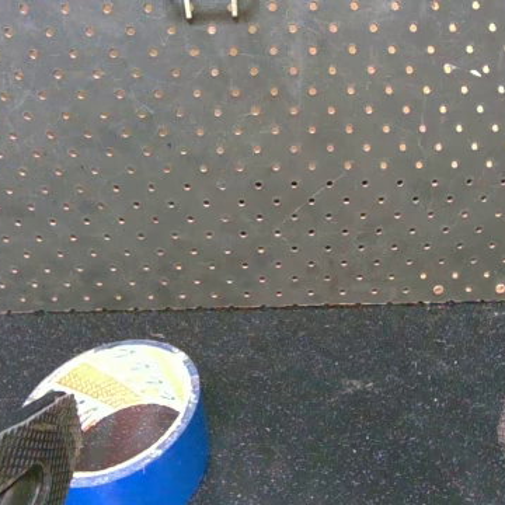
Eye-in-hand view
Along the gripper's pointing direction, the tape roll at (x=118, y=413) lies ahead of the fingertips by 130 millimetres.
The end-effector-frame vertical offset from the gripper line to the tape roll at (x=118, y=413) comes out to 147 millimetres down.
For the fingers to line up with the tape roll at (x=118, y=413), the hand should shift 110 millimetres to the left.
